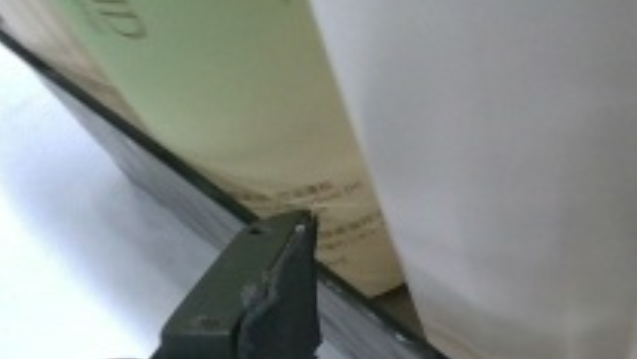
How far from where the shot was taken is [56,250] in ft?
0.874

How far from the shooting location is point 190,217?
22.2cm

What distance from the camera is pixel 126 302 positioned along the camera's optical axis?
0.241 metres

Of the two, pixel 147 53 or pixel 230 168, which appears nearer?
pixel 147 53

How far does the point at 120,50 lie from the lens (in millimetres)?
136

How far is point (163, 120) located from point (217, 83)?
2.3cm

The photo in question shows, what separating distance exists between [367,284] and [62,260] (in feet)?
0.421

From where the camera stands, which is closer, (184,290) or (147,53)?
(147,53)

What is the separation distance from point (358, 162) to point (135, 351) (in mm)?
116

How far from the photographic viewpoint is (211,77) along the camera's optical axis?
0.135 metres

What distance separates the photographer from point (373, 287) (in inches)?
7.56

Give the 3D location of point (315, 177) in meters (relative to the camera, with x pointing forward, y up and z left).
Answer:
(0.157, 0.000, 0.000)

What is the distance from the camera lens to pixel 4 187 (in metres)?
0.298

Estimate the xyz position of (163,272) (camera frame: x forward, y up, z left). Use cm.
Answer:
(24.4, -3.3, 5.3)

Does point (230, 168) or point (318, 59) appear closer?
point (318, 59)

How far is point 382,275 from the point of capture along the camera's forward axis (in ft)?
0.620

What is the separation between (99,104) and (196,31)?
2.68 inches

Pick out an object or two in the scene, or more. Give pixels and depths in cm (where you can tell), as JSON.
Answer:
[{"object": "green bottle", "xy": [175, 4], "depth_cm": 12.3}, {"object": "white bottle", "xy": [513, 83]}]
